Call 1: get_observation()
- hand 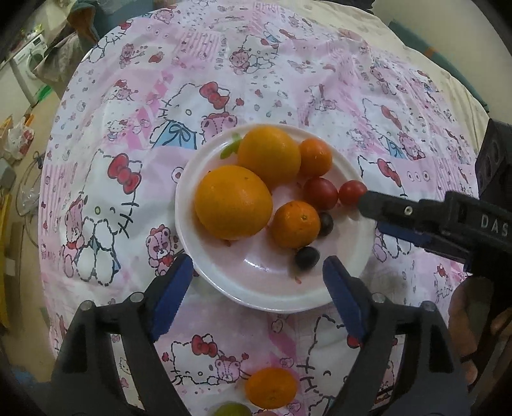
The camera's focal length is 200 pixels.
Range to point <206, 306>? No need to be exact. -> 15cm
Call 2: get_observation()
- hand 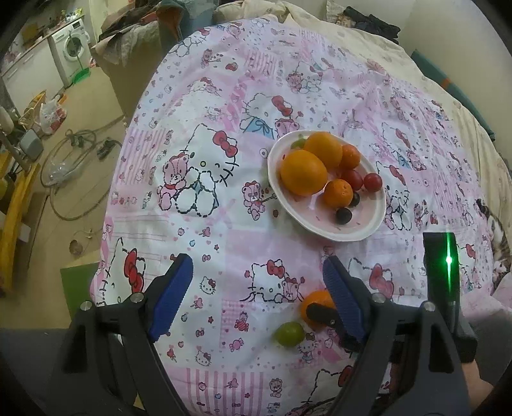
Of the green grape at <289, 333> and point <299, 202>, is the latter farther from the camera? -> yes
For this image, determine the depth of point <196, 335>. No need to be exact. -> 16cm
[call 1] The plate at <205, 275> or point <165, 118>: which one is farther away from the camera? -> point <165, 118>
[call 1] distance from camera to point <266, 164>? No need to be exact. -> 17cm
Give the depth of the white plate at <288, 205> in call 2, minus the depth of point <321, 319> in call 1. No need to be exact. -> 8cm
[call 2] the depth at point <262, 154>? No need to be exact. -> 28cm
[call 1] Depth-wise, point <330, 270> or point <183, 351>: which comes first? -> point <330, 270>
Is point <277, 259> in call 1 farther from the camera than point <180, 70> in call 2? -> no
